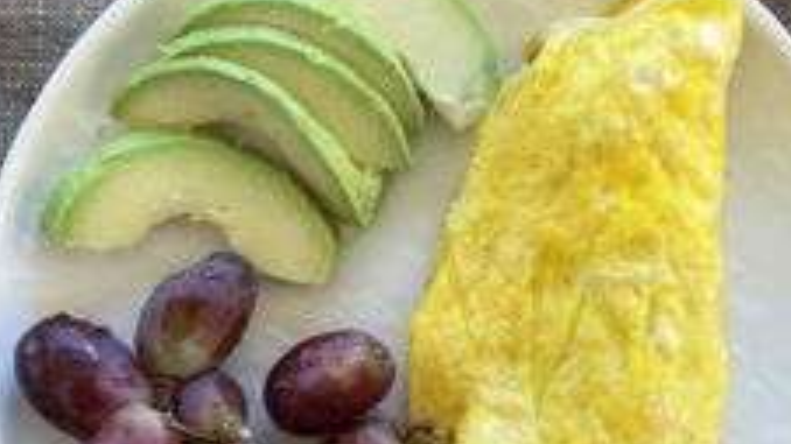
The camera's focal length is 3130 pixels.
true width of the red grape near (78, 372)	2.3 centimeters
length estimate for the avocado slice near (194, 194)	6.1 centimeters
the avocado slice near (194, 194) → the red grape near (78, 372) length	4.7 centimeters
